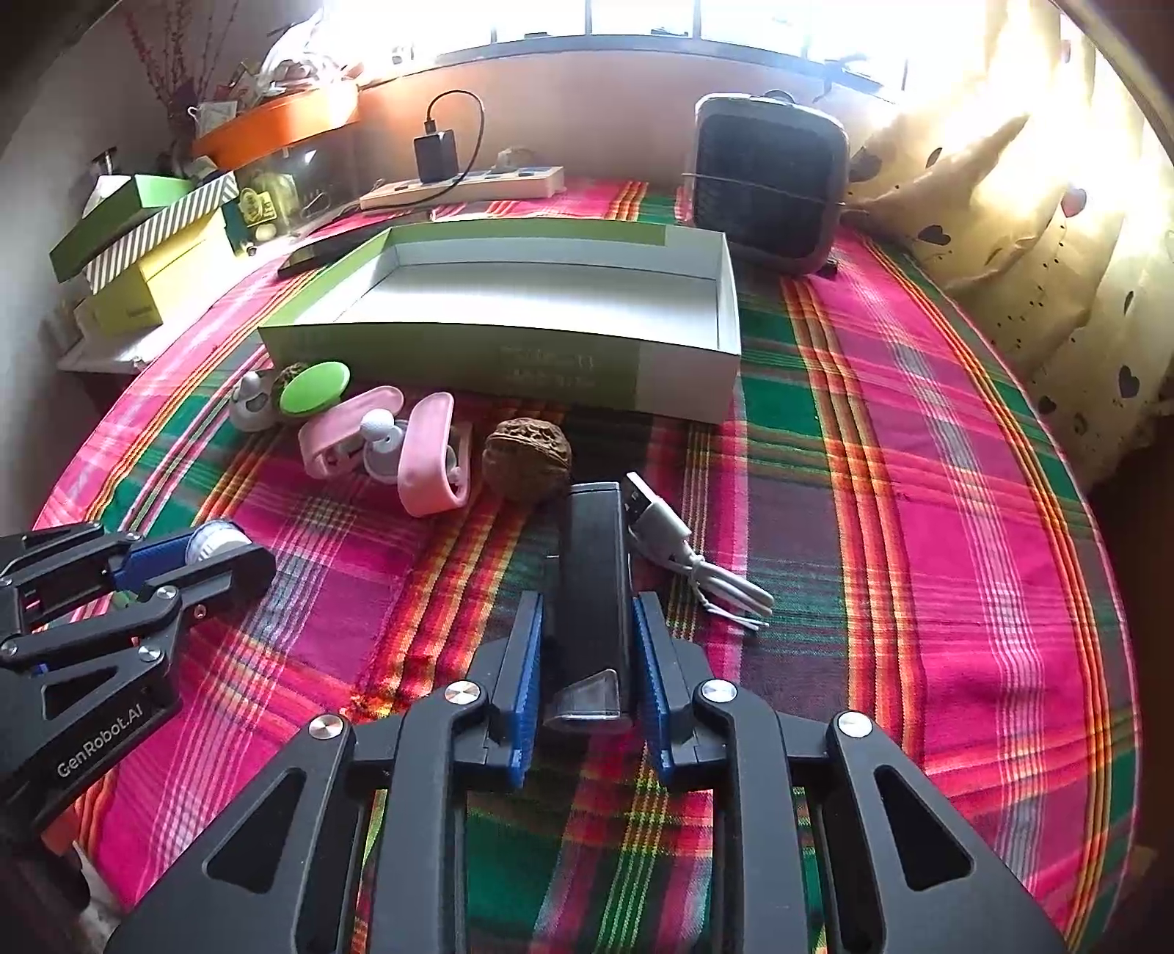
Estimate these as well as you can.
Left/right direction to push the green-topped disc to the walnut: right.
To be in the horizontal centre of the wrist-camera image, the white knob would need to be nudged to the right.
